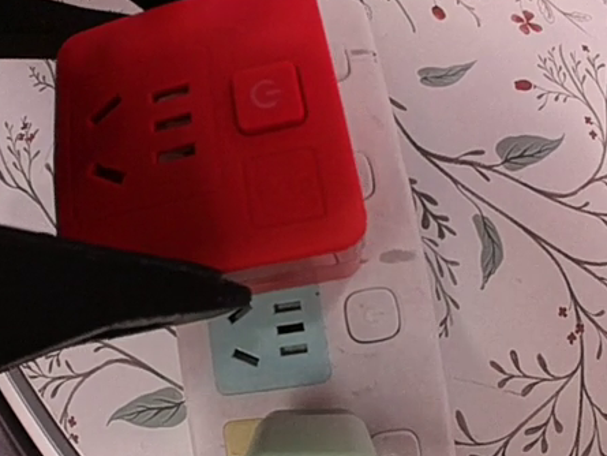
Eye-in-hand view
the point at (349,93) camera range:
15 cm
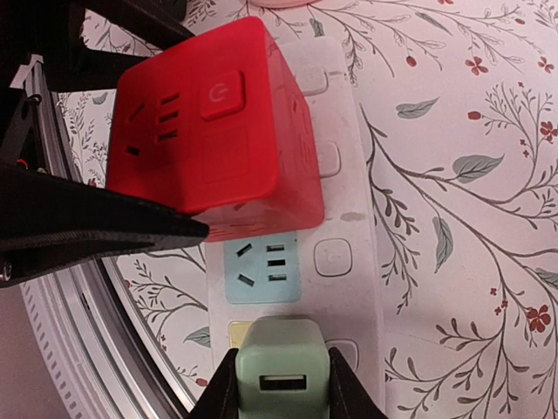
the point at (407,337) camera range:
13 cm
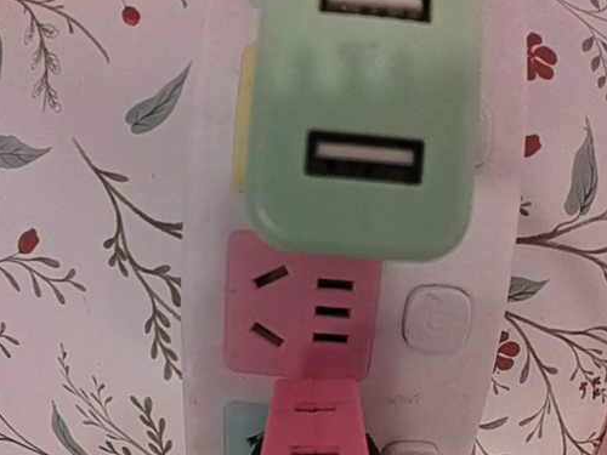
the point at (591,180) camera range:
11 cm
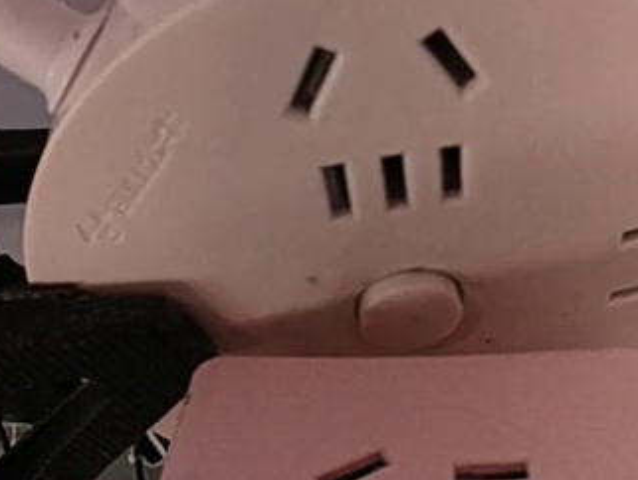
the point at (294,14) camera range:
6 cm
